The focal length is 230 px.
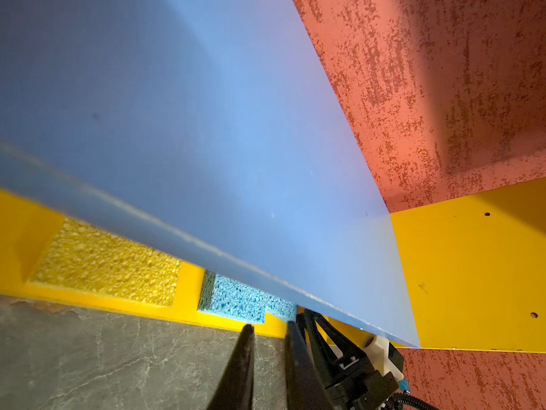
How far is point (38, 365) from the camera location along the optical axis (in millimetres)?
121

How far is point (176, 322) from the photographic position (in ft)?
0.62

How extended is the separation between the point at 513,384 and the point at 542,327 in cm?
44.0

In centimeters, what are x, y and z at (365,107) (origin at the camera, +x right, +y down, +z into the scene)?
(12.9, -12.7, 32.2)

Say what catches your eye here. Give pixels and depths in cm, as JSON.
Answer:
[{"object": "shelf", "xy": [494, 269], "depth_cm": 31.4}]

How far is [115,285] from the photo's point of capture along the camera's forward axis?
0.14 meters

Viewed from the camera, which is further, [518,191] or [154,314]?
[518,191]

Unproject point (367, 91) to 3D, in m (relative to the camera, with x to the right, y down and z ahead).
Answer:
(0.124, -0.139, 0.303)

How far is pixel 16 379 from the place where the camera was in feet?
0.37

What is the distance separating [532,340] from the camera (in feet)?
0.89

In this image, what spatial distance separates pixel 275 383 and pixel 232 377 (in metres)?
0.25

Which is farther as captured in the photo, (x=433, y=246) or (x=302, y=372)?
(x=433, y=246)

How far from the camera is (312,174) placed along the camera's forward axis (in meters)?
0.12

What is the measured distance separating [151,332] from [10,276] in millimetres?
89

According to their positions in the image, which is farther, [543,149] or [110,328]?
[543,149]

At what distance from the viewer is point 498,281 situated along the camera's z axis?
12.08 inches

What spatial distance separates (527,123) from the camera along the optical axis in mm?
314
